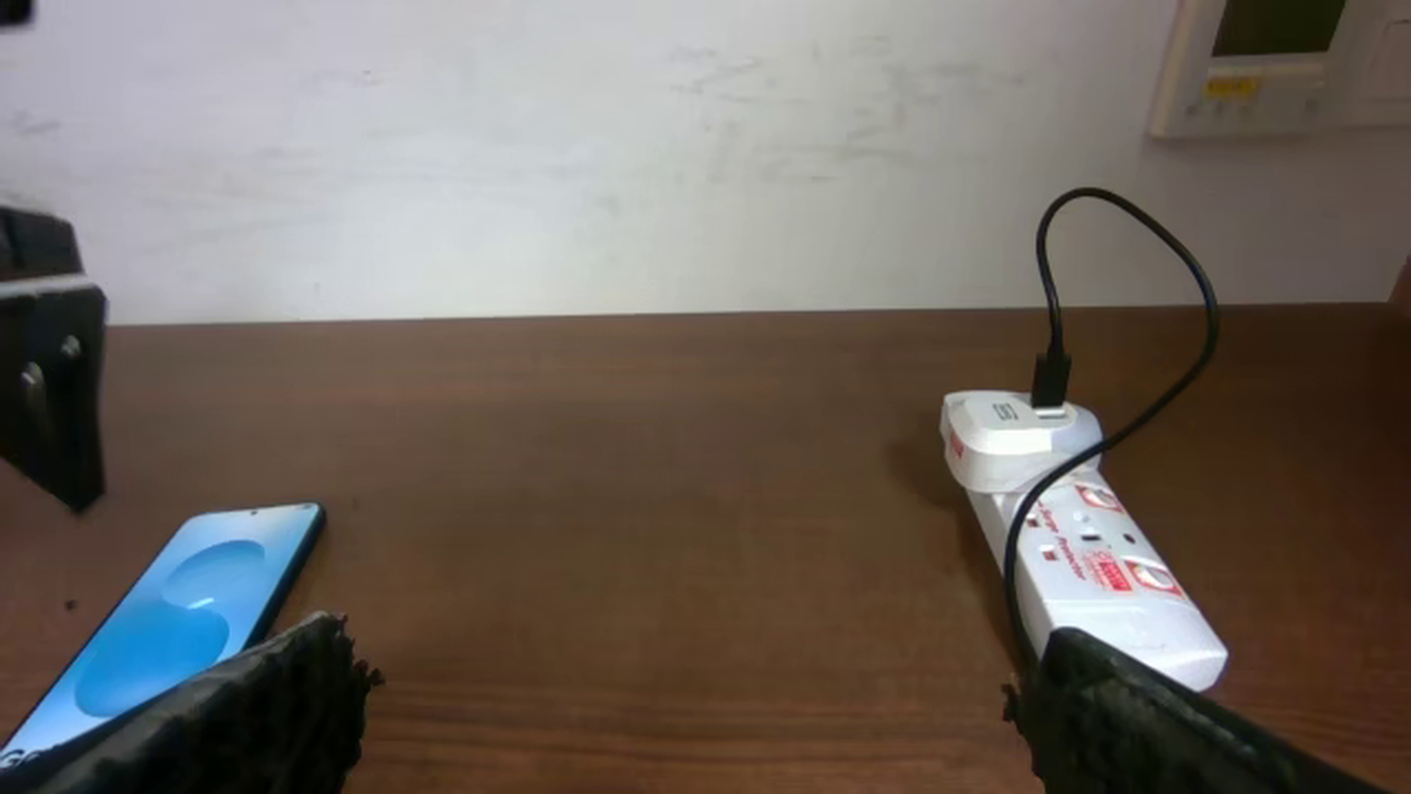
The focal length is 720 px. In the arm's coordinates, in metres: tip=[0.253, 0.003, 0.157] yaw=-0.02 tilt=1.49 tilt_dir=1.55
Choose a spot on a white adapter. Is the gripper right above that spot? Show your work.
White adapter: at (1004, 431)
Where the gripper would land: below the image
Error right in the image: about 0.141 m
Error up in the image: about 0.229 m
Image right, in the arm's axes = (cos(yaw), sin(yaw)) = (cos(-0.02), sin(-0.02)) = (1.000, -0.020)
Image up, in the arm's axes = (-sin(yaw), cos(yaw)) = (0.020, 1.000)
Move = error right * image right + error up * image up = 0.141 * (1.000, -0.020) + 0.229 * (0.020, 1.000) = (0.146, 0.226) m
New position = tip + move = (0.253, 0.003) + (0.146, 0.226) = (0.399, 0.229) m
Distance to move = sqrt(0.146^2 + 0.226^2) = 0.269 m
Lined up (within 0.02 m)? 0.269 >= 0.02, so no
